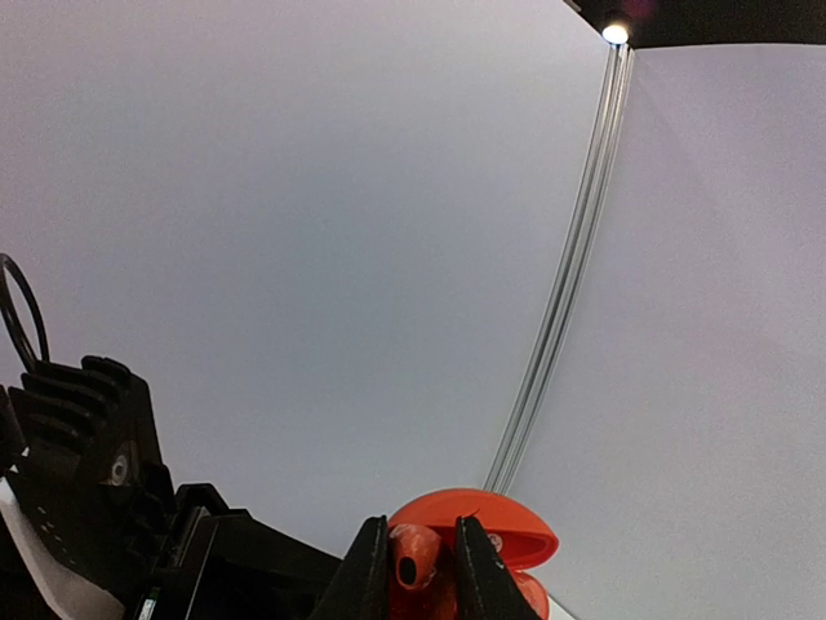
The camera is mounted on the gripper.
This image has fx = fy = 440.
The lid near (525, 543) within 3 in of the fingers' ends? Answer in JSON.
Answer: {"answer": true}
